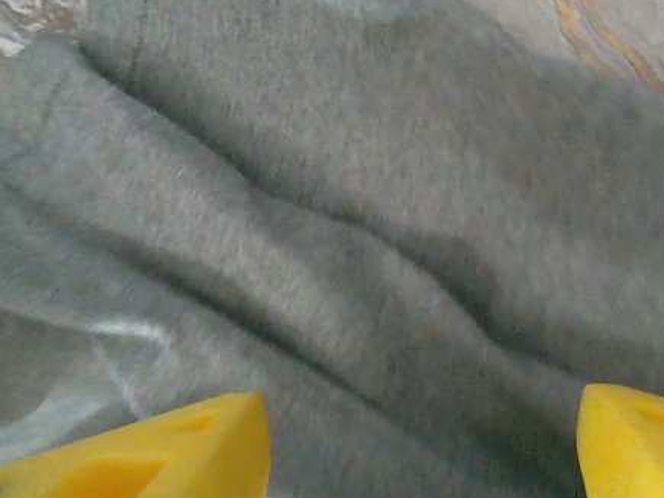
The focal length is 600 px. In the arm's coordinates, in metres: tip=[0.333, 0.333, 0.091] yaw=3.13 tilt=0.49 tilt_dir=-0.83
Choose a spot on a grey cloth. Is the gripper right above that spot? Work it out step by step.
Grey cloth: at (295, 182)
Going straight down, the gripper lands at: (505, 311)
Gap right in the image ≈ -0.063 m
Gap up in the image ≈ 0.032 m
Image right, in the arm's axes = (cos(yaw), sin(yaw)) = (cos(3.13), sin(3.13)) = (-1.000, 0.012)
Image up, in the arm's axes = (-sin(yaw), cos(yaw)) = (-0.012, -1.000)
Move = gap right × image right + gap up × image up = -0.063 × (-1.000, 0.012) + 0.032 × (-0.012, -1.000) = (0.063, -0.033) m
Target = tip + move = (0.333, 0.333) + (0.063, -0.033) = (0.396, 0.300) m
Length of the move = √(0.063² + (-0.033)²) = 0.071 m
Lined up (within 0.02 m)? 0.071 ≥ 0.02, so no
